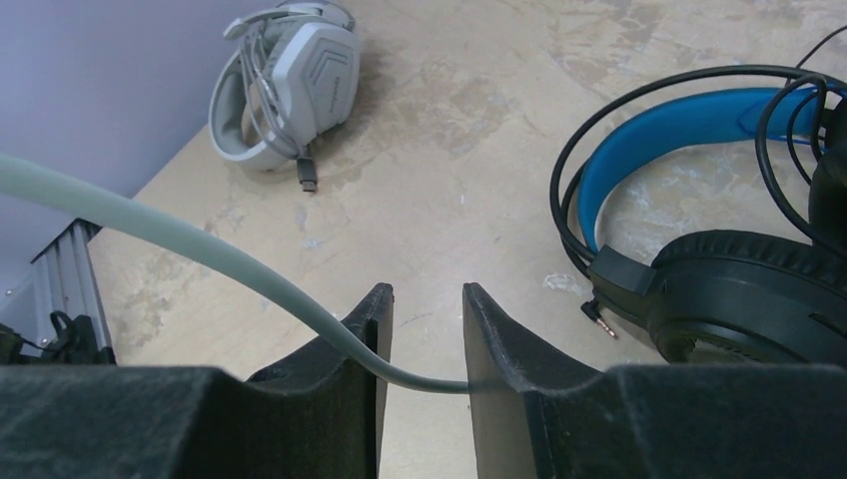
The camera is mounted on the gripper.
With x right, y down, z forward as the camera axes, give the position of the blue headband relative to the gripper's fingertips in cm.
(18.6, -10.1, 13.8)
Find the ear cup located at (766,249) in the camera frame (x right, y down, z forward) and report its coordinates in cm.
(14.6, 0.1, 18.6)
